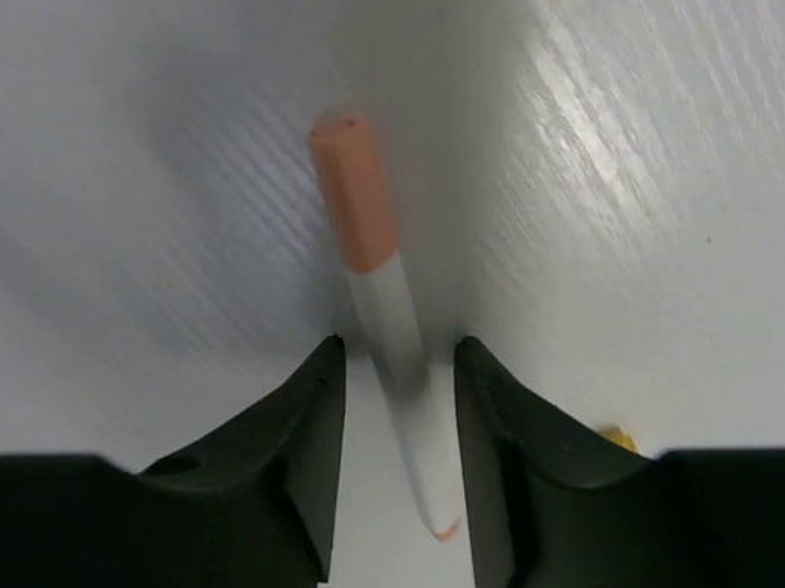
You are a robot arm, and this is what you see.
Wider than 1.3 inches? I mean the orange cap at (341, 141).
Answer: no
